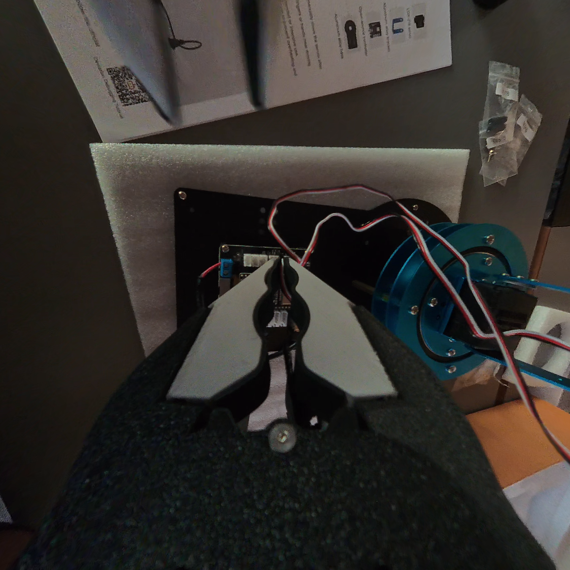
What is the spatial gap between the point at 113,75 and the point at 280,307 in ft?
0.594

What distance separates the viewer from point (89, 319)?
0.585 feet

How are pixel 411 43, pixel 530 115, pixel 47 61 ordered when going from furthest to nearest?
1. pixel 530 115
2. pixel 411 43
3. pixel 47 61

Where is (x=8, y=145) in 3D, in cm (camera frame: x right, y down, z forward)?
(-16.4, -8.3, 14.2)

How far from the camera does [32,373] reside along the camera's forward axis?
0.176 meters

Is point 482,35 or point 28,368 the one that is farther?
point 482,35

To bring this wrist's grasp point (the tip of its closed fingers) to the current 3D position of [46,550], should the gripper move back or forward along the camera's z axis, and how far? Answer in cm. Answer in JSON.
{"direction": "back", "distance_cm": 11.2}

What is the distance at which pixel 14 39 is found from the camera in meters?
0.132

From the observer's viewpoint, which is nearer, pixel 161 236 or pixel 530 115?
pixel 161 236

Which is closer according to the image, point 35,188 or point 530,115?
point 35,188

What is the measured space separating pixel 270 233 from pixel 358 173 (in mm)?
95

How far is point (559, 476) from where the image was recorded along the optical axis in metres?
0.349

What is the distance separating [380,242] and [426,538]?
0.210 m

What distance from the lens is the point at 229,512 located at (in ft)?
0.136

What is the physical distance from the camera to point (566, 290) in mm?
136

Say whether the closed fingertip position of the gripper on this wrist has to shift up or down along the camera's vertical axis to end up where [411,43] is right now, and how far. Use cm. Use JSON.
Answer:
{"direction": "up", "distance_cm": 18.1}

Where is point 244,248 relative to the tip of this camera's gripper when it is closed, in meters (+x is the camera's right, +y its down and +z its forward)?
(-0.028, -0.011, 0.018)

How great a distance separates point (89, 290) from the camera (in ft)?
0.570

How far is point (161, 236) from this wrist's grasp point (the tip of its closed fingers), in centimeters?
9.5

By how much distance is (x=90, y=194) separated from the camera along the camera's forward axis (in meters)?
0.159

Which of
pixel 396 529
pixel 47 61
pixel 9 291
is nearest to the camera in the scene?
pixel 396 529

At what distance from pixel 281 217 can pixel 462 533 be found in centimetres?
18.1

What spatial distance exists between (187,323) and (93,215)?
136mm

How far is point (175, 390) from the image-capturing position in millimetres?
65

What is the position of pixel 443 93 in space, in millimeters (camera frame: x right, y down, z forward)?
(143, -172, 214)

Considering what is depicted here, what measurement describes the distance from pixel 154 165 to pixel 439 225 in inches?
8.30

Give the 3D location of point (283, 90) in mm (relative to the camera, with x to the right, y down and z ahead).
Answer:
(-1, -144, 177)
